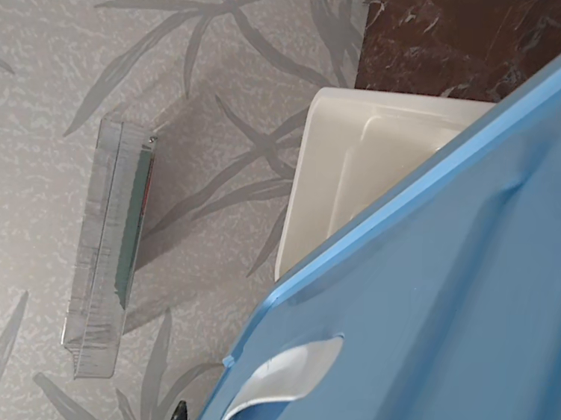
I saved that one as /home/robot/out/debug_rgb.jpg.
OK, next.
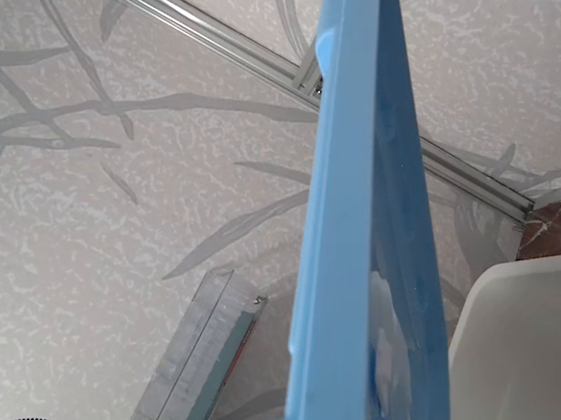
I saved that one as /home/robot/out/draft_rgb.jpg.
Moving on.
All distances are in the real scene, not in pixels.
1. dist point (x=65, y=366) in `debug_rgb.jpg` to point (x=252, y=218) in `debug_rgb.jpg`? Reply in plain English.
Roughly 15.3 inches in a straight line.
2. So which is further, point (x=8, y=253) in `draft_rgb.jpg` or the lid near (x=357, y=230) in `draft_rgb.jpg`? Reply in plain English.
Point (x=8, y=253) in `draft_rgb.jpg`, it's more distant.
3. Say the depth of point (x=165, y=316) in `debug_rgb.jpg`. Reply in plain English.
Approximately 34.5 inches.
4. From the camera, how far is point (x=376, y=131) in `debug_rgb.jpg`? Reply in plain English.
Somewhere near 24.6 inches.
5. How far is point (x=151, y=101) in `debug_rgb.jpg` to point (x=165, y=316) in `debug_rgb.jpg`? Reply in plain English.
Approximately 13.5 inches.
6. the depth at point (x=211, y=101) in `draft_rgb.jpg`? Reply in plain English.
Close to 30.0 inches.
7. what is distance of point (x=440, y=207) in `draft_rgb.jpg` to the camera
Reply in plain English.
The depth is 31.7 inches.
